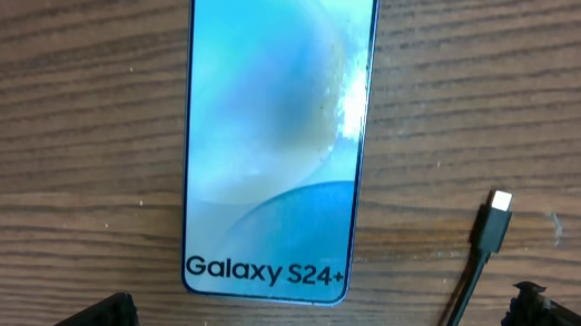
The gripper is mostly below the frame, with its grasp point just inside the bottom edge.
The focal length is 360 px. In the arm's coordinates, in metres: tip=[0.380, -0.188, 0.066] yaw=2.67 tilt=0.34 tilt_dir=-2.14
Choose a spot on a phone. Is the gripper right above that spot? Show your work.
Phone: pixel (278, 140)
Spot straight below the gripper: (305, 246)
Gap right in the picture ≈ -0.011 m
Gap up in the picture ≈ 0.046 m
Picture right, in the arm's axes = (cos(yaw), sin(yaw)) = (cos(2.67), sin(2.67)) = (-0.891, 0.454)
Picture up, in the arm's axes = (-sin(yaw), cos(yaw)) = (-0.454, -0.891)
Move = gap right × picture right + gap up × picture up = -0.011 × (-0.891, 0.454) + 0.046 × (-0.454, -0.891) = (-0.011, -0.046) m
New position = tip + move = (0.380, -0.188) + (-0.011, -0.046) = (0.369, -0.234) m
Distance to move = √((-0.011)² + (-0.046)²) = 0.047 m
Lined up (within 0.02 m)? 0.047 ≥ 0.02, so no
